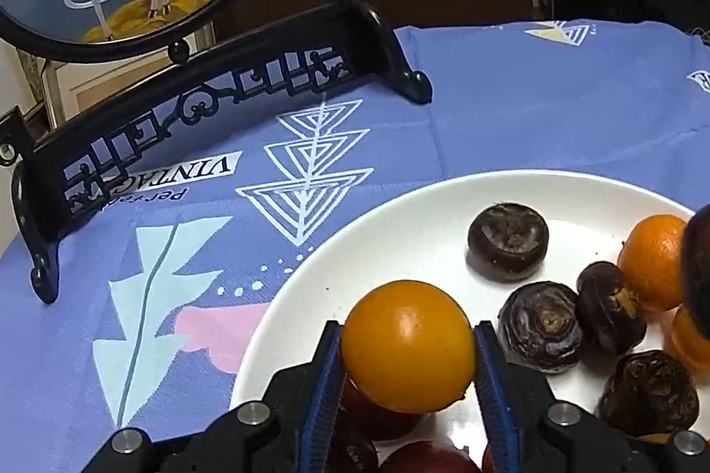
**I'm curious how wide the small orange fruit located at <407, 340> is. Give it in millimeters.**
About 35 millimeters

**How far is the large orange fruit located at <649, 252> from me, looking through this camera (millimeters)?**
About 166 millimeters

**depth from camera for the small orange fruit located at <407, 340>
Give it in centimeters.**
About 10.2 centimeters

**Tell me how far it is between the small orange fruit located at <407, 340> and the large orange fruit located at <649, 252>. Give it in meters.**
About 0.126 meters

